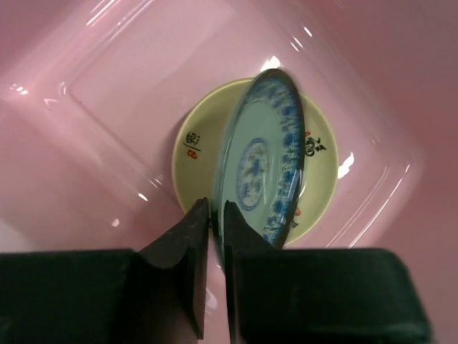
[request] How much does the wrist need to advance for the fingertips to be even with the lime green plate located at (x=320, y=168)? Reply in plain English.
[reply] The lime green plate located at (x=320, y=168) is 89 mm ahead.
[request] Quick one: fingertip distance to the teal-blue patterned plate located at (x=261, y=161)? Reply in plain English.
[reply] approx 62 mm
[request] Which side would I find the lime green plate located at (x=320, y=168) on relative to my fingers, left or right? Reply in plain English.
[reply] Should be right.
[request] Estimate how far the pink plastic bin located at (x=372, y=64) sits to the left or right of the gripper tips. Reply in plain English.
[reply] For the pink plastic bin located at (x=372, y=64): 147 mm to the right.
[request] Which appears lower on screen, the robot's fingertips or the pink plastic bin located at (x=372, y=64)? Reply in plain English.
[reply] In the photo, the robot's fingertips appear lower than the pink plastic bin located at (x=372, y=64).
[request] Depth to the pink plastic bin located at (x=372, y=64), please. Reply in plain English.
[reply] Its depth is about 274 mm.
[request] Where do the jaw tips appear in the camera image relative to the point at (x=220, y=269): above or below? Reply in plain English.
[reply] In the camera image, the jaw tips are above the point at (x=220, y=269).
